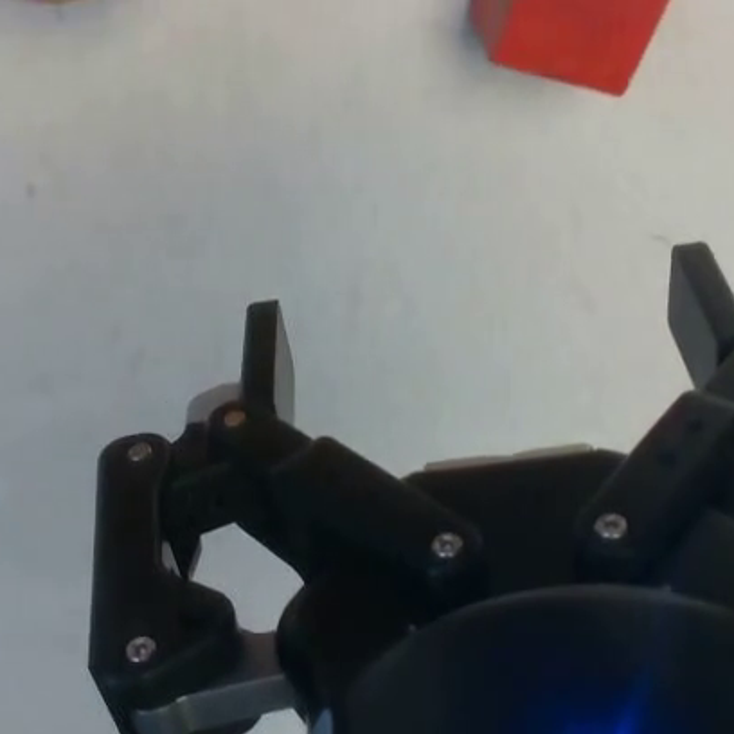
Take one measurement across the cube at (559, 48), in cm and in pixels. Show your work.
Real size ≈ 5.2 cm
Opposite edges: (483, 48), (646, 48)
Apparent size = 646 - 483 = 163 px
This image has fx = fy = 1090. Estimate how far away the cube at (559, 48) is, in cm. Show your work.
Distance from the camera = focal length × real size / apparent size = 1090 × 5.2 / 163 = 34.8 cm
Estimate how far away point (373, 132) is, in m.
0.420
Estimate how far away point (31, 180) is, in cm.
42.2
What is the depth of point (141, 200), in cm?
43.1
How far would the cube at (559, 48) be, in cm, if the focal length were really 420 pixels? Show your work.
Distance from the camera = focal length × real size / apparent size = 420 × 5.2 / 163 = 13.4 cm
